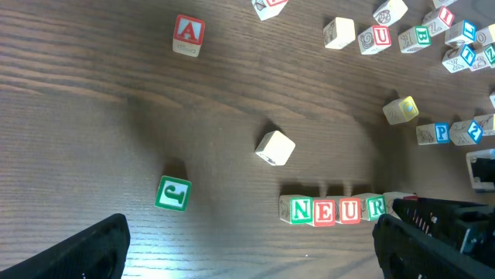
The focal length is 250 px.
If the gripper moves 80 mm in the direction it points, is it still short of the pale-sided cube at (275, 147), or not?
Yes.

how far forward along the gripper's axis is the green cube at (174, 189) relative to the finger tips
Roughly is fine.
The fingertips would draw even with the green cube at (174, 189) after a forward move of 131 mm.

Tell me whether the green cube at (174, 189) sits left of the fingers.
Yes.

You're trying to reach the pale-sided cube at (275, 147). Move left or right?
Measured against the claw, the pale-sided cube at (275, 147) lies right.

